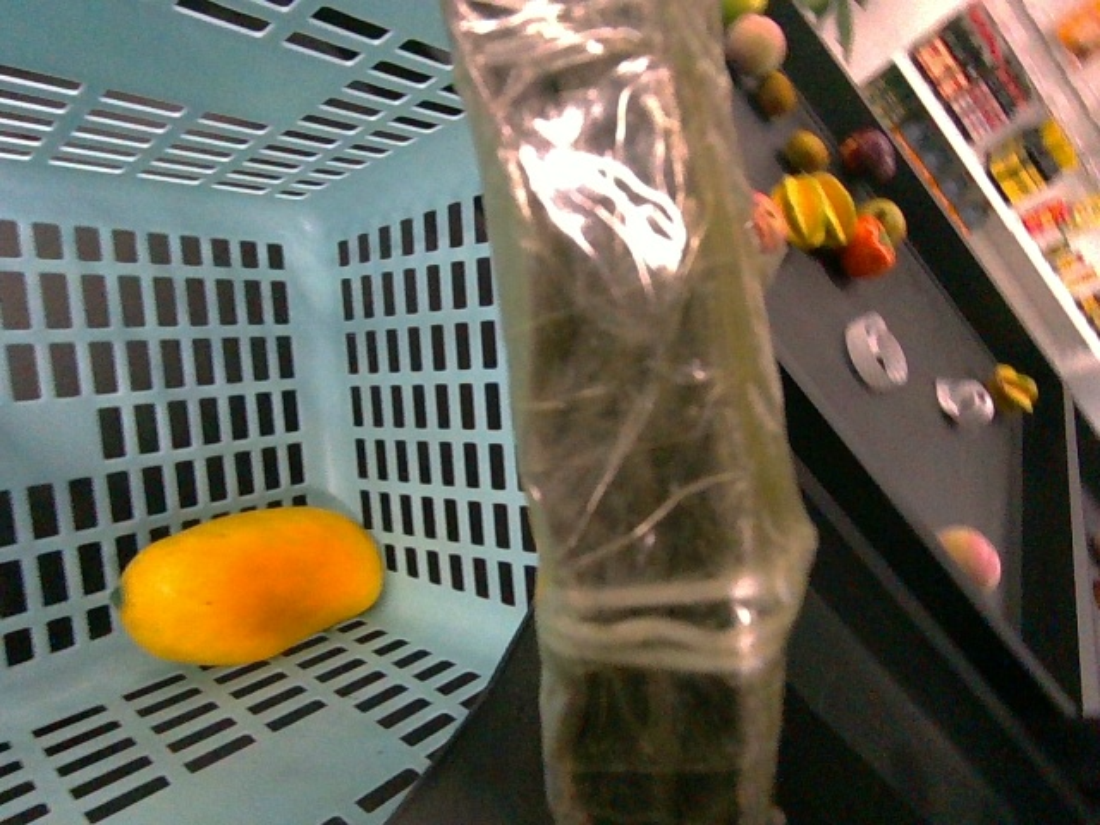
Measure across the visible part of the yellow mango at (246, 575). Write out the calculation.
True size ≈ 6.4 cm
Edges: (224, 514), (277, 656)
Size in pixels = sqrt((277 - 224)^2 + (656 - 514)^2) = 152 px
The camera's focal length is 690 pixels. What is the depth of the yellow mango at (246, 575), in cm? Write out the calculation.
Depth = focal length * true size / size in pixels = 690 * 6.4 / 152 = 29.1 cm
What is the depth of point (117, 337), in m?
0.284
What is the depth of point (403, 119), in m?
0.272
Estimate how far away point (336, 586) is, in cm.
30.8
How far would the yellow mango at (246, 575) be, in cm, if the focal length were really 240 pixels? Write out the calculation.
Depth = focal length * true size / size in pixels = 240 * 6.4 / 152 = 10.1 cm
